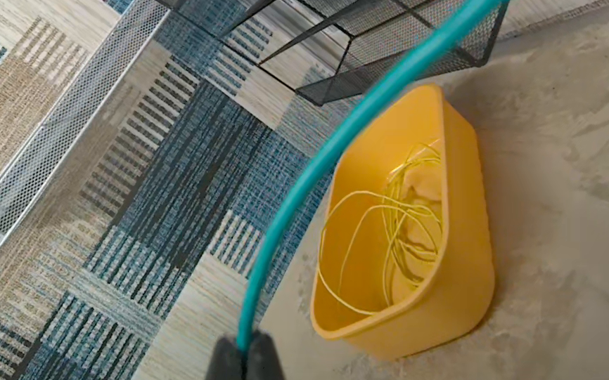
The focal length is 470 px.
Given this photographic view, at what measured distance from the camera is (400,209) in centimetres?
54.0

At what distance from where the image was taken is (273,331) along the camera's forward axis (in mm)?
659

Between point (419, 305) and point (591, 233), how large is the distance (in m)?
0.123

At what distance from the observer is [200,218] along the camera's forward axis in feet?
2.450

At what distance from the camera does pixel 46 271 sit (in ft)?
2.165

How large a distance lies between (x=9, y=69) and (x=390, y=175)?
546 mm

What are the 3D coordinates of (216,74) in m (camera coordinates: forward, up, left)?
(0.748, 0.178, 0.146)

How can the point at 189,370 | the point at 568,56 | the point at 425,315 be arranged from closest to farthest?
the point at 425,315 < the point at 568,56 < the point at 189,370

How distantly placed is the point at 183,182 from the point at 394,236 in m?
0.360

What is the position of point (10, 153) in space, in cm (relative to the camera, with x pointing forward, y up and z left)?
(63.2, 4.7, 42.0)

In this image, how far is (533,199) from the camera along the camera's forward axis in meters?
0.413

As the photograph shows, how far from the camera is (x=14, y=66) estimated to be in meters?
0.626

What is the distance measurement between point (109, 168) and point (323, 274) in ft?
1.240

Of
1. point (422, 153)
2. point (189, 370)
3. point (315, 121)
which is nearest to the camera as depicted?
point (422, 153)

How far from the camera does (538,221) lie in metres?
0.400

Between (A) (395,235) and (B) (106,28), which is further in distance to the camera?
(B) (106,28)

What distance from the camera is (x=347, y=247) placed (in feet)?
1.698

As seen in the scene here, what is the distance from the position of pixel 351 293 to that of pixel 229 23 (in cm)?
46.5

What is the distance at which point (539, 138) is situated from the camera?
1.437 ft

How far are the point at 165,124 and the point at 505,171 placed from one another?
481mm

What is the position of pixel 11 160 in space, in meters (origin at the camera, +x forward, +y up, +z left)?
(0.632, 0.038, 0.417)

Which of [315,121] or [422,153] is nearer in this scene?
[422,153]

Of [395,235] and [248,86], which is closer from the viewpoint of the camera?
[395,235]
